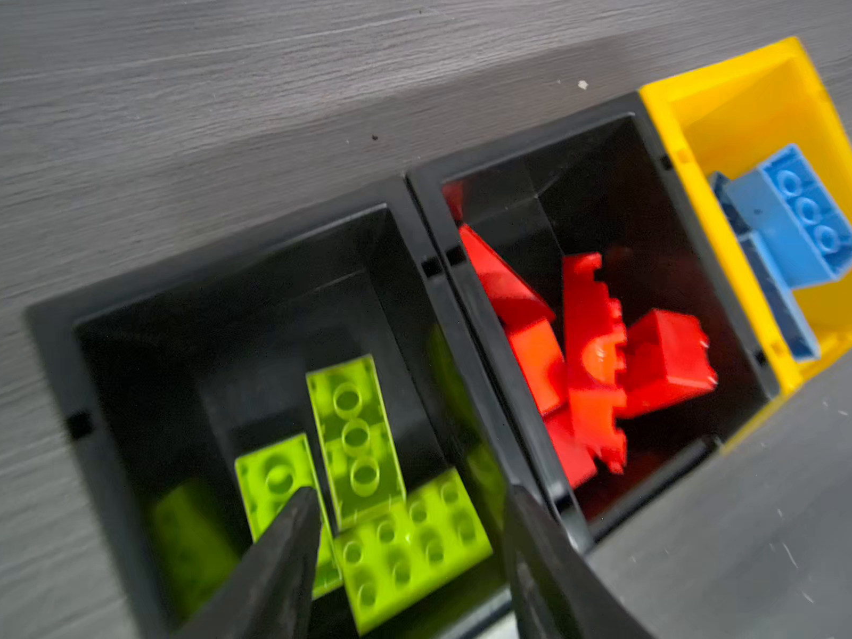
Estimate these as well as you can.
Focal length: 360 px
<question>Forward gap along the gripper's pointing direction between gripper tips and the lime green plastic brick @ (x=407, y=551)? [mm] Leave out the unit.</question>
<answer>31</answer>
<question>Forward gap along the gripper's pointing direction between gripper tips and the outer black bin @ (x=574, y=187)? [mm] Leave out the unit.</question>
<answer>141</answer>
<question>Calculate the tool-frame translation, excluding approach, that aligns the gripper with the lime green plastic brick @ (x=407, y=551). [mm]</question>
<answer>right by 1, down by 70</answer>
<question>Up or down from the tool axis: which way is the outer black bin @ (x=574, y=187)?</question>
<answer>up</answer>
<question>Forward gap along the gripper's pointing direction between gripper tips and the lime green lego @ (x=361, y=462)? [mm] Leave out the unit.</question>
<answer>49</answer>
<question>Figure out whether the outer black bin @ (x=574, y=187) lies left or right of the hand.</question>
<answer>right</answer>
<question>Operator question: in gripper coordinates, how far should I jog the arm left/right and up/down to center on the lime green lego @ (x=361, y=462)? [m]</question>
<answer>left by 0.019, down by 0.040</answer>
